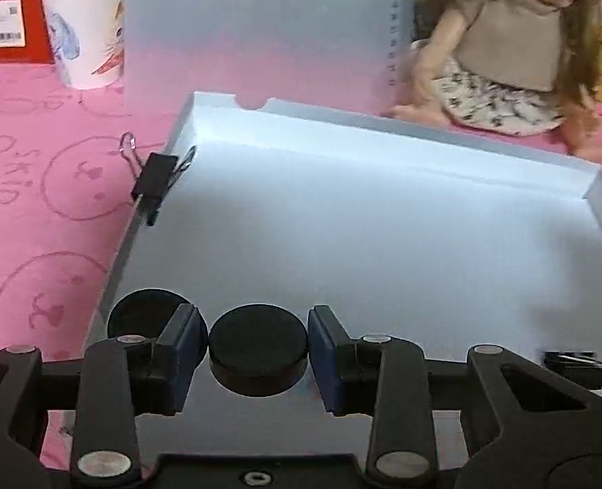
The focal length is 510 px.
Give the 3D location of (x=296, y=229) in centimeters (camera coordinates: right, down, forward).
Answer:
(-0.2, -0.8, 27.2)

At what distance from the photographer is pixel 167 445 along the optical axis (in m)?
0.178

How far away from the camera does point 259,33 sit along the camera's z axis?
1.189 ft

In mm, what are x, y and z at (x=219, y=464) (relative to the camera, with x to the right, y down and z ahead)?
(-10, 30, 63)

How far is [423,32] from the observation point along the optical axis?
39.8cm

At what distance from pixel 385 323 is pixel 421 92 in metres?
0.216

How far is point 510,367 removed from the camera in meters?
0.091

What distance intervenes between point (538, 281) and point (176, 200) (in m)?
0.212

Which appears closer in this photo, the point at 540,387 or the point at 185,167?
the point at 540,387

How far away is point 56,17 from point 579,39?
0.421 m

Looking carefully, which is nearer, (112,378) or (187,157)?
(112,378)

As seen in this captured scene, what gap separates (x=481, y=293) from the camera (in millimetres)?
261

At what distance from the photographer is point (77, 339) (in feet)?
0.661

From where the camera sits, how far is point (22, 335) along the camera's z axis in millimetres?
196

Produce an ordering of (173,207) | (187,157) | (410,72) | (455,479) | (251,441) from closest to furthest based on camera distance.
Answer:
1. (455,479)
2. (251,441)
3. (173,207)
4. (187,157)
5. (410,72)

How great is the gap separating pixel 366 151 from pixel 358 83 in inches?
3.53

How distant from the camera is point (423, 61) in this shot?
1.242ft
